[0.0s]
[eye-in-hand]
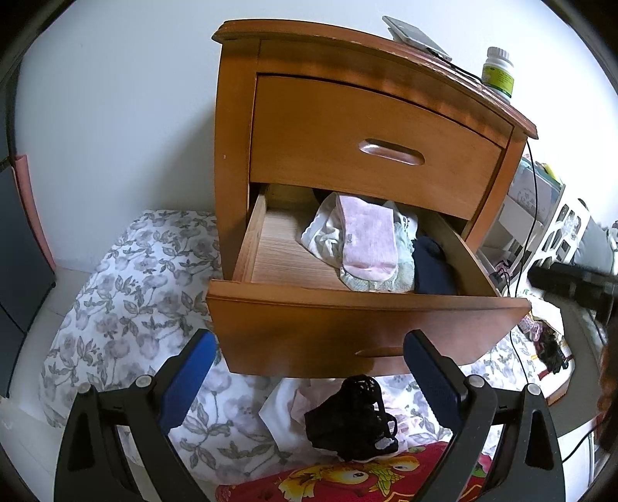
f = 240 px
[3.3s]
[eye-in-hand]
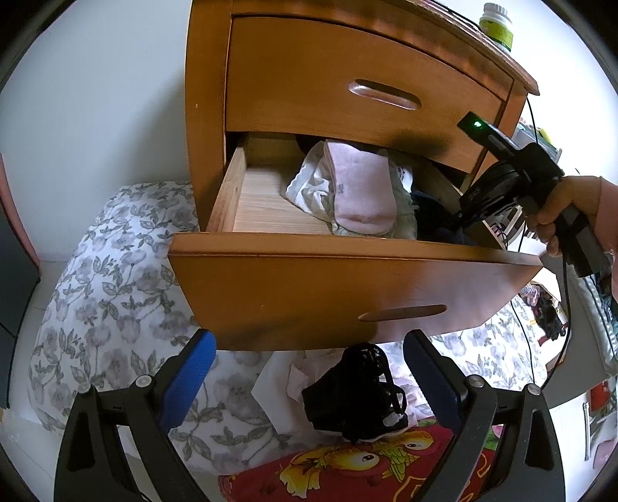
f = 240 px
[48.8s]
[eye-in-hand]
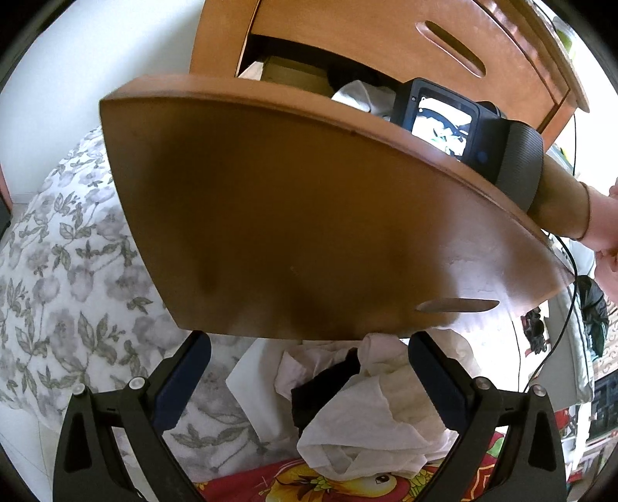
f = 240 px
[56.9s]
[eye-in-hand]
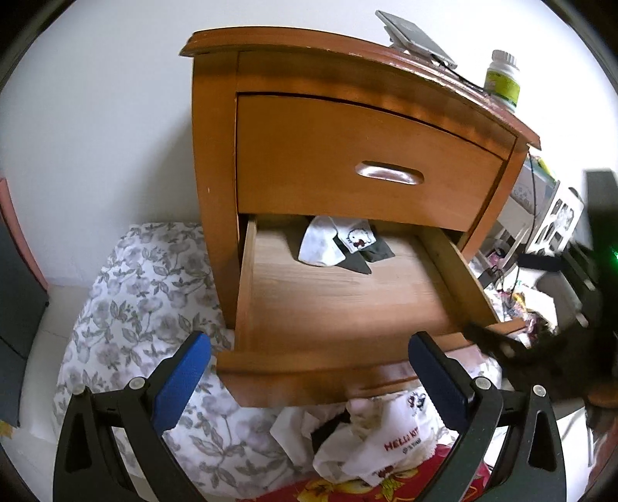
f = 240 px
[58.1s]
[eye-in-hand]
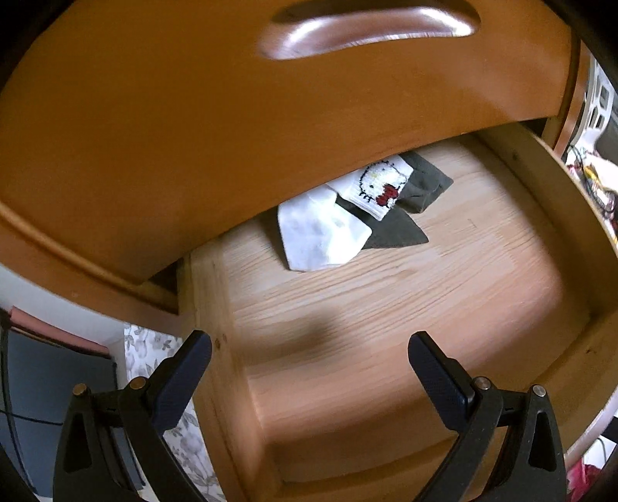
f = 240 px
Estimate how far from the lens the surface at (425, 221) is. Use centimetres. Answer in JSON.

{"result_cm": 18.2}

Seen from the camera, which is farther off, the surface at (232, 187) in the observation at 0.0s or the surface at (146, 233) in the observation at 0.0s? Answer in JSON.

{"result": "surface at (146, 233) in the observation at 0.0s"}

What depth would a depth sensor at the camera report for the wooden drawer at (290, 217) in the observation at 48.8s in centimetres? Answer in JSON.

{"result_cm": 6.1}

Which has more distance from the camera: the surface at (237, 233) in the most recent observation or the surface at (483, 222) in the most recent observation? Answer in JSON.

{"result": "surface at (237, 233) in the most recent observation"}

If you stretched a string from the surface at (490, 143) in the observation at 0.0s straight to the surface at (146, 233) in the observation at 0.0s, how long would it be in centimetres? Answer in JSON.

{"result_cm": 86.1}

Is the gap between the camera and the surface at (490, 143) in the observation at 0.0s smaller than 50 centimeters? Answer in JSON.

{"result": true}

